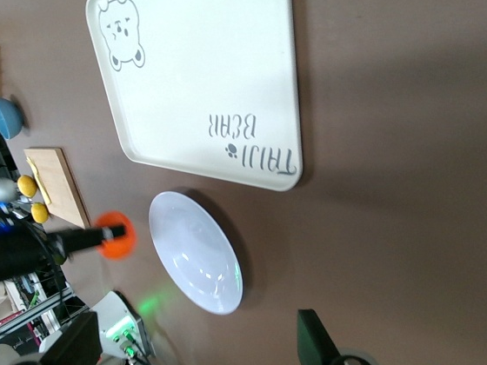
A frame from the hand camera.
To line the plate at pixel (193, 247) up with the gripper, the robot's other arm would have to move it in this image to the right.
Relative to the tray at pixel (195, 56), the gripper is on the right.
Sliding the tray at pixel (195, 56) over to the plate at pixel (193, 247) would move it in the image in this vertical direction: down.
